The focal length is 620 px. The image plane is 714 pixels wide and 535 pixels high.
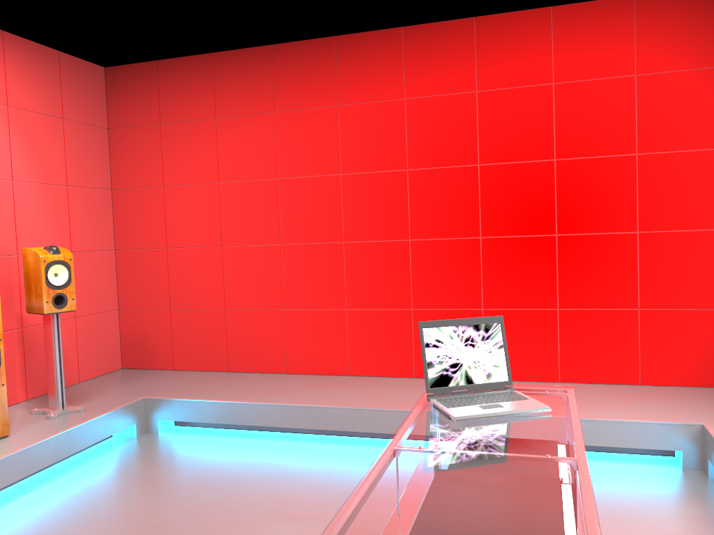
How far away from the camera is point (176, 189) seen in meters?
4.94

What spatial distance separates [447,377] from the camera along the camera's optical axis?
2.25 m

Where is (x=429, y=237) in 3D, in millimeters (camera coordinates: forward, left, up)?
(4379, -511, 210)

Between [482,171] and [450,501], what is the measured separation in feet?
10.3

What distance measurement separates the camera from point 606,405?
3612 mm

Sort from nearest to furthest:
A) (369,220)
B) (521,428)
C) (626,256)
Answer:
(521,428), (626,256), (369,220)

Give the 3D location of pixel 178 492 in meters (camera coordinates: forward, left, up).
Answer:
(3.21, 0.93, -1.17)

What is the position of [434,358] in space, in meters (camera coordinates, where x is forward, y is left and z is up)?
(2.26, -0.28, -0.33)

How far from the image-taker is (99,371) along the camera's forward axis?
16.2 ft

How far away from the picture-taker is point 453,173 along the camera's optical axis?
4.30 metres

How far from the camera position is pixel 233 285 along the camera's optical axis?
4851 mm

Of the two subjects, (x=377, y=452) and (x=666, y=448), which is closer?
(x=666, y=448)

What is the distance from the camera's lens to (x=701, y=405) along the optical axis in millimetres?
3555

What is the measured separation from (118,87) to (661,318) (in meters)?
4.43

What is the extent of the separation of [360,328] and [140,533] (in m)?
2.18

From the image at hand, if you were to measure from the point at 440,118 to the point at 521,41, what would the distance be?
72 cm

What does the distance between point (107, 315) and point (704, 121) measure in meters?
4.55

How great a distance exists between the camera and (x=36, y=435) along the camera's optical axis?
3.46 metres

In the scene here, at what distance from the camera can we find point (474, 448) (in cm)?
174

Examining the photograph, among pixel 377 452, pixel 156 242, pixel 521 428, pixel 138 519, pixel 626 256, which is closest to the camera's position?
pixel 521 428

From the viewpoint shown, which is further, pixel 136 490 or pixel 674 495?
pixel 136 490

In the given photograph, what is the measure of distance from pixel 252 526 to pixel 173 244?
276cm

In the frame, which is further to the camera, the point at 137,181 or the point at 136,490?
the point at 137,181
